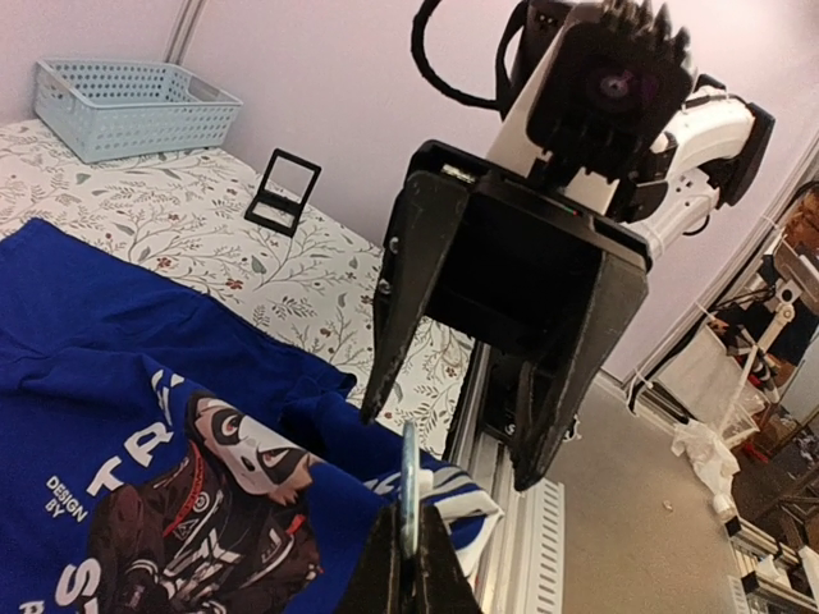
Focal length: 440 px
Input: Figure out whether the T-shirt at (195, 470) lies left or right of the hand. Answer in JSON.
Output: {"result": "left"}
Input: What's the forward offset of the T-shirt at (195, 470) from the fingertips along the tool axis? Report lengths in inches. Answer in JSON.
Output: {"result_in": 3.4}
